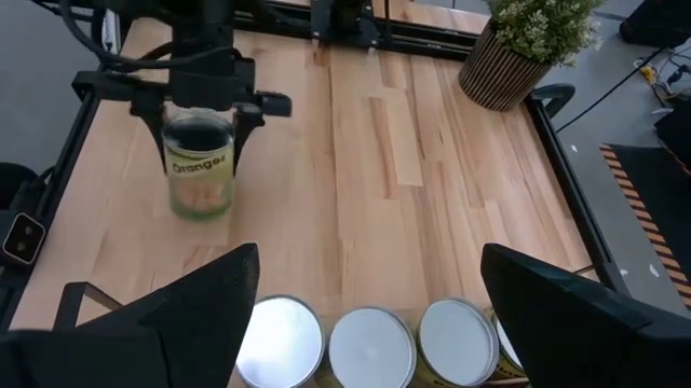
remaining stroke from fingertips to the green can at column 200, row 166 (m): 0.241
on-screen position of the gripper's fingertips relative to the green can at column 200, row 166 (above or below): below
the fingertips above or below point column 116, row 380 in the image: above
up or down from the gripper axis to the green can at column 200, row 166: down
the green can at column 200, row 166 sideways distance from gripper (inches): left by 6.1
